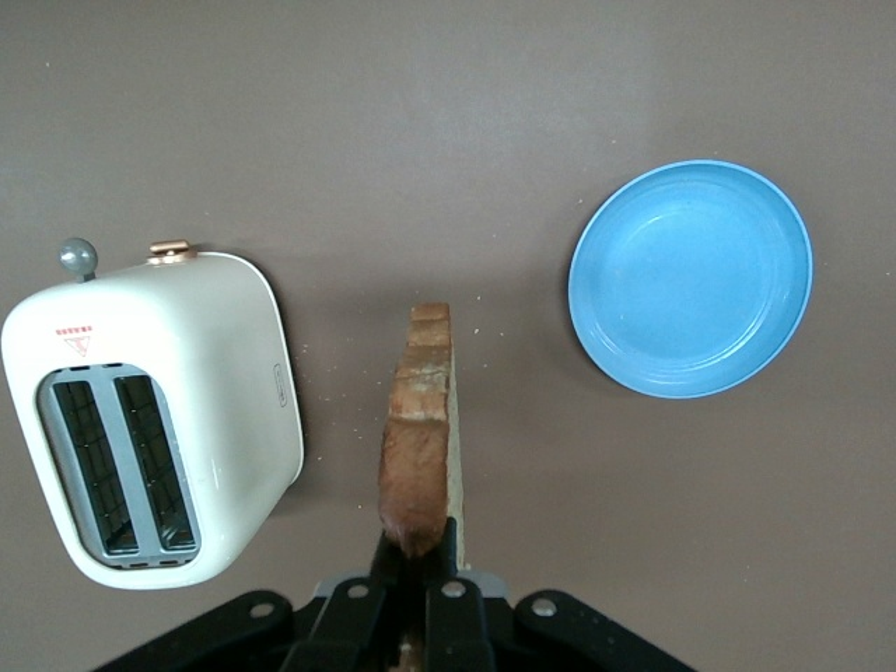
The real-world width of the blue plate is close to 0.20 meters.
